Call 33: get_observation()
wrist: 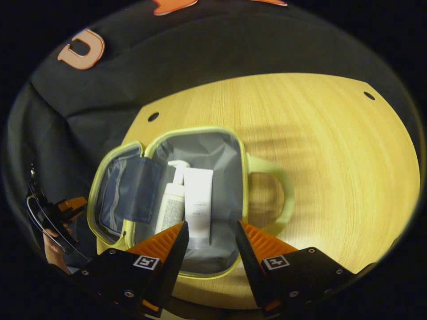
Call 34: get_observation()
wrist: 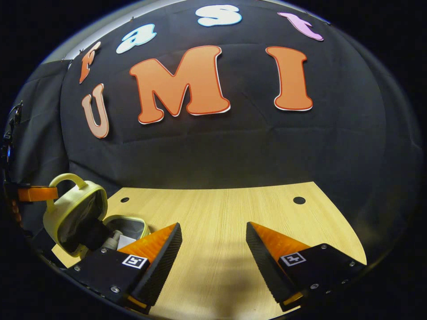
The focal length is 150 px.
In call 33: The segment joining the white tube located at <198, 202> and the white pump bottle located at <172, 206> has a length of 47 mm.
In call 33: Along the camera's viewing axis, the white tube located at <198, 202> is 239 mm out.
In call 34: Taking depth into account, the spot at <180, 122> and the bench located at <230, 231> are 466 mm apart.
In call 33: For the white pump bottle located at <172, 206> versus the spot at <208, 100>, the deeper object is the spot at <208, 100>.
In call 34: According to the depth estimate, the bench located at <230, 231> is 408 mm from the camera.
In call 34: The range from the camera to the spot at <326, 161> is 508 mm.
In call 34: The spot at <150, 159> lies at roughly 604 mm from the camera.
